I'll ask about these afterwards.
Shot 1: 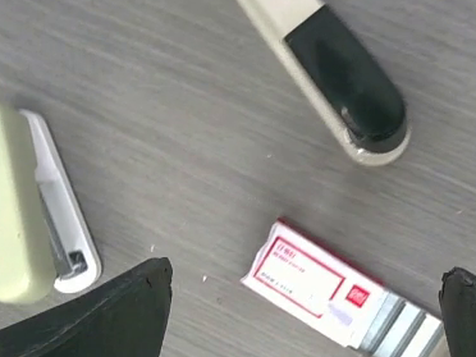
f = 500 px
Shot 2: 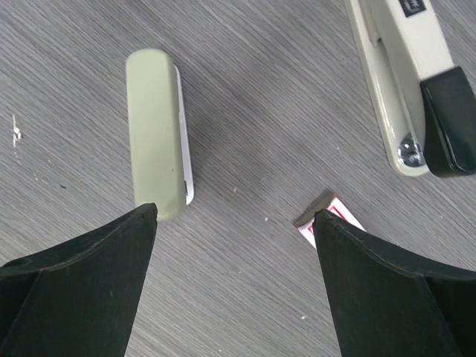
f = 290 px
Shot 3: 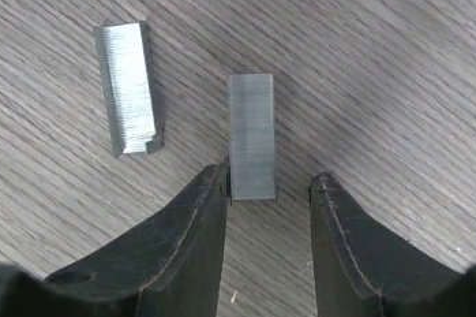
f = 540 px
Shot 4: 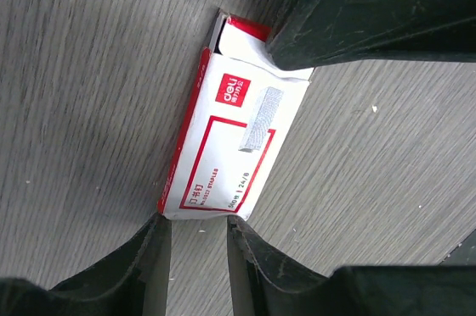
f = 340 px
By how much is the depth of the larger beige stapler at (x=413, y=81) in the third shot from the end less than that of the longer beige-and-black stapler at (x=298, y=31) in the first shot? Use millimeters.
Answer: 42 millimeters.
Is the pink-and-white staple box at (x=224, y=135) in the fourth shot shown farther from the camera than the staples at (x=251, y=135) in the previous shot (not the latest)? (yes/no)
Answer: No.
